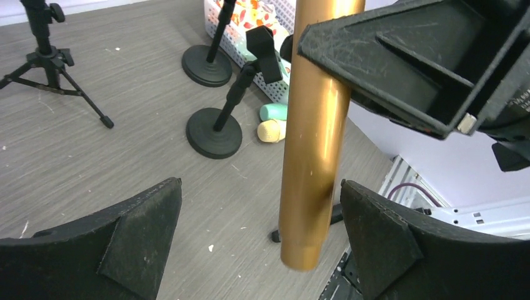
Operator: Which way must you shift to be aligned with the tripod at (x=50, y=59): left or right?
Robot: Left
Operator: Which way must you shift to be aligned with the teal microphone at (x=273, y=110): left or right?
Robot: Right
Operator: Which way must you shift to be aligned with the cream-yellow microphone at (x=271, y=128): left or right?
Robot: Right
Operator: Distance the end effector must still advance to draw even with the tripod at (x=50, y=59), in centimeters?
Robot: Approx. 24.8 centimeters
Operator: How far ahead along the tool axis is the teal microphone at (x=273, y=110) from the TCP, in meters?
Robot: Approx. 0.350 meters
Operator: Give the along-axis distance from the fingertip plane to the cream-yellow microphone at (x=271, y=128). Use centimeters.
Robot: Approx. 30.3 centimeters
